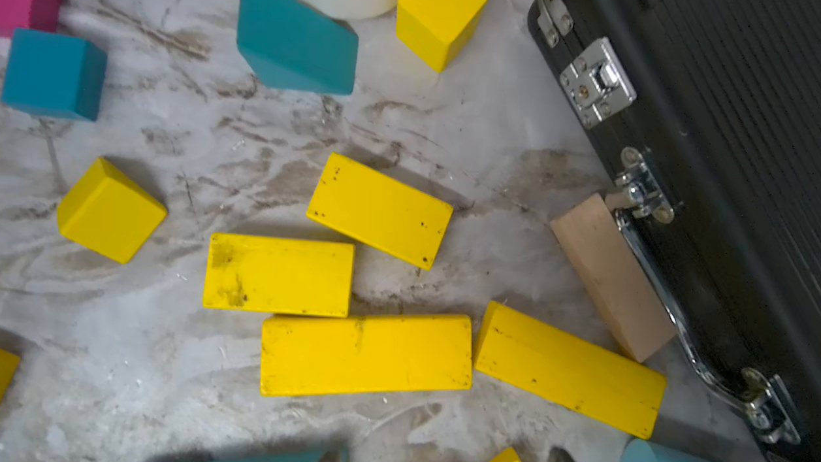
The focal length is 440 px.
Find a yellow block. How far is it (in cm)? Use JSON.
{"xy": [531, 355], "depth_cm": 20.2}
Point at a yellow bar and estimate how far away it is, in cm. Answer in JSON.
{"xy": [379, 352], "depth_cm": 19.2}
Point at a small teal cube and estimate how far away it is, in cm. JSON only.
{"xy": [57, 66], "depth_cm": 18.2}
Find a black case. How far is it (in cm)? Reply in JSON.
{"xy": [805, 39], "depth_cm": 17.9}
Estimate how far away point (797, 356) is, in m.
0.172
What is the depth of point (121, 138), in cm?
19.8
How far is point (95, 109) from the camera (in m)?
0.195
